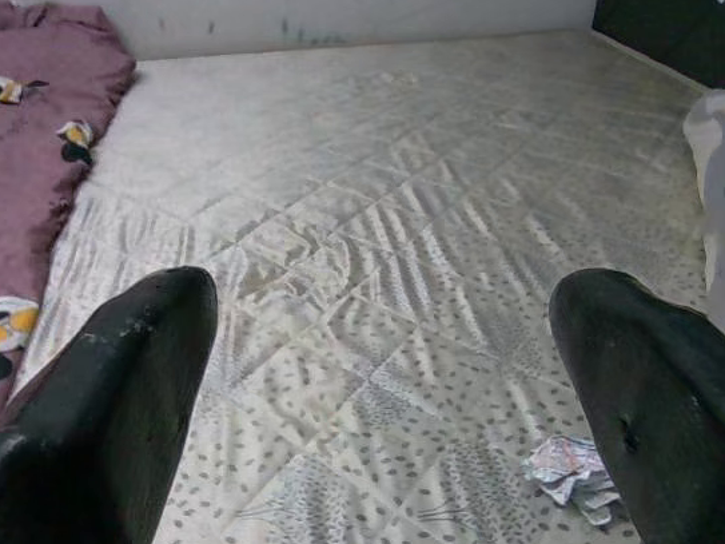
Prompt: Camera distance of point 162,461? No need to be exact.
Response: about 0.08 metres

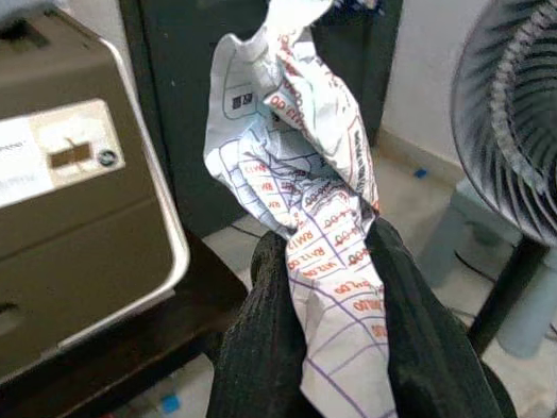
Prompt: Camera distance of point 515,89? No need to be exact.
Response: about 0.37 metres

